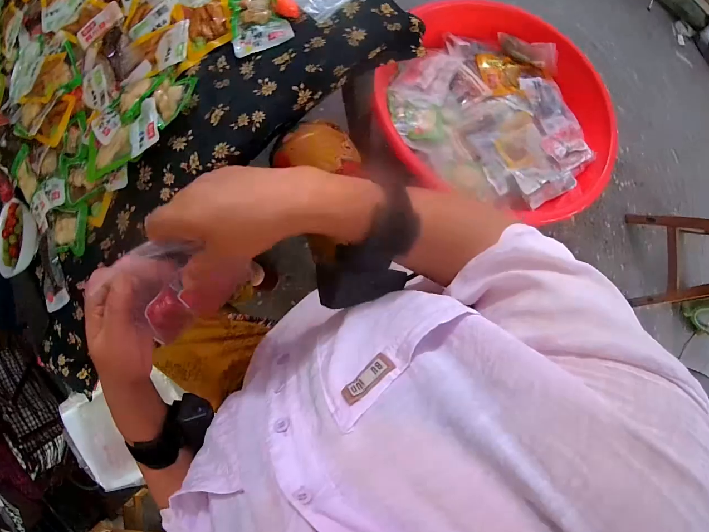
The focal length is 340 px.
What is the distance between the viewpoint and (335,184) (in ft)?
0.690

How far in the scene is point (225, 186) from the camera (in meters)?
0.202

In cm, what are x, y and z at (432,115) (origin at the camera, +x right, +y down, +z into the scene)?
(18.0, -36.3, 74.9)

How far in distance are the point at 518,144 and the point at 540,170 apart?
84 mm

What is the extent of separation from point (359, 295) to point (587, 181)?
775 mm

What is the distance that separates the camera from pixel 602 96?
649mm

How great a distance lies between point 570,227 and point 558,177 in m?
0.202

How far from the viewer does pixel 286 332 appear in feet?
1.163

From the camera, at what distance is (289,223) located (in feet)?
0.670

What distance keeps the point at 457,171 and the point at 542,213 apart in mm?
226

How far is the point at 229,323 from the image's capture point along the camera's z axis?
0.482m

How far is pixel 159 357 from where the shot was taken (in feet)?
1.413

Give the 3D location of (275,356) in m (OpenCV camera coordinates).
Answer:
(-0.079, 0.088, 0.324)

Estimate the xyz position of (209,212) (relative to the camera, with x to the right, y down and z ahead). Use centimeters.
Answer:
(-9.1, -3.4, 19.9)

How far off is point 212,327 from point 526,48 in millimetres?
1032

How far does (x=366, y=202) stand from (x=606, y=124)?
2.809 feet

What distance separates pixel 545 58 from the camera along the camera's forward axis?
28.25 inches

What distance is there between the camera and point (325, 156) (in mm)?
412
